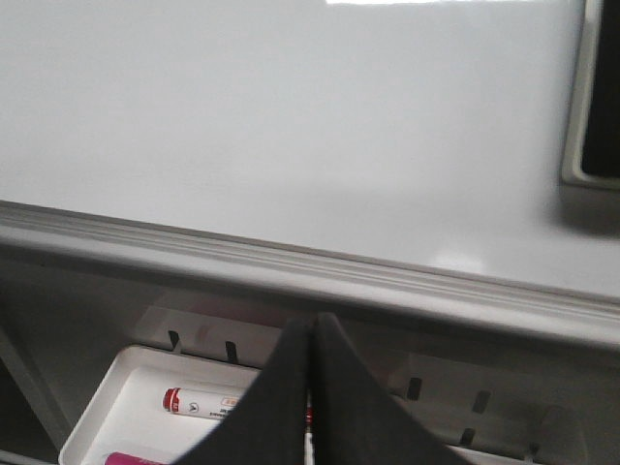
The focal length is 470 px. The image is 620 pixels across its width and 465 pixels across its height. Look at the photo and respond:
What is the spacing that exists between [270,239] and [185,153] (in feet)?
0.17

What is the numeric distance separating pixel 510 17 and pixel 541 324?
0.380 feet

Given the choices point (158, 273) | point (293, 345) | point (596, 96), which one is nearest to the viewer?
point (293, 345)

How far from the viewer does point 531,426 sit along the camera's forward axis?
0.26 m

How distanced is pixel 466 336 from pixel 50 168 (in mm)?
192

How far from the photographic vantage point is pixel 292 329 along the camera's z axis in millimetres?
103

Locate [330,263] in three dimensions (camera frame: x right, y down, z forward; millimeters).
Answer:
(7, 16, 189)

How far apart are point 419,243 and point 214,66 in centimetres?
11.3

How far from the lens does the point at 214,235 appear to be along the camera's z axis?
199 mm

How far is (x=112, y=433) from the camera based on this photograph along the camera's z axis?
0.29 metres

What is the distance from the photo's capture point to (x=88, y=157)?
210 mm

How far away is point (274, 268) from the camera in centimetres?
19.0

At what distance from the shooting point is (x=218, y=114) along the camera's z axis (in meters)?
0.20

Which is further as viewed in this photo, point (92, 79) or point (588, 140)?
point (92, 79)

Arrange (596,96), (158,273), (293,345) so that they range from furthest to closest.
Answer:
1. (158,273)
2. (596,96)
3. (293,345)

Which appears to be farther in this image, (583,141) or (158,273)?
(158,273)

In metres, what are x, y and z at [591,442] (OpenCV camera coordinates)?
(0.151, 0.119, 0.259)

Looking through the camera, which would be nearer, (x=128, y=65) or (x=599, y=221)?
(x=599, y=221)

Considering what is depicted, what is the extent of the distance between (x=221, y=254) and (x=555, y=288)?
130 millimetres

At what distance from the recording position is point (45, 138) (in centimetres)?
21.4

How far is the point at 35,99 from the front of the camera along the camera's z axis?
216 mm

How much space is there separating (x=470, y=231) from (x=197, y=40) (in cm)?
13.8

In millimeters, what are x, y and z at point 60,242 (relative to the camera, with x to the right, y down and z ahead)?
(-108, 9, 204)
